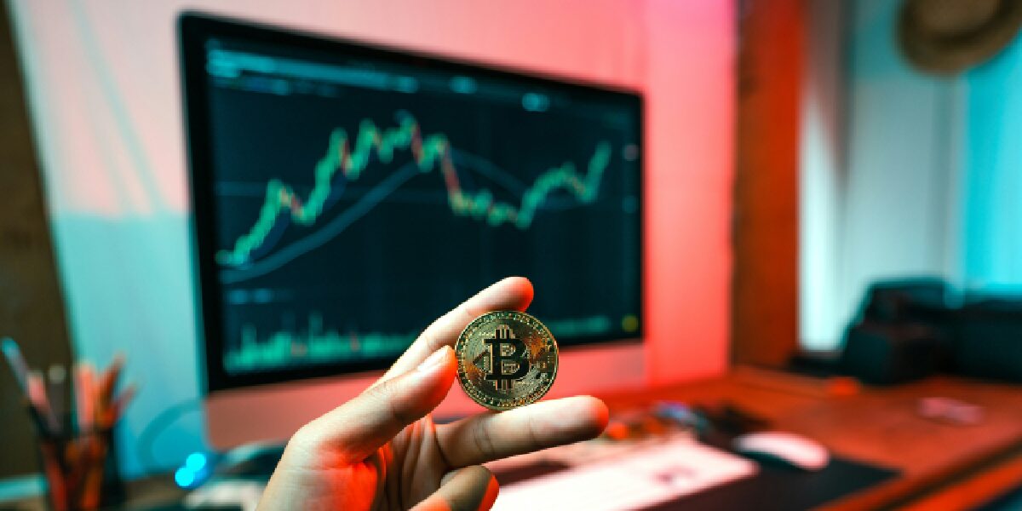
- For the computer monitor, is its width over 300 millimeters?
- yes
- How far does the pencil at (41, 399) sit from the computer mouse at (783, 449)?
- 830 millimeters
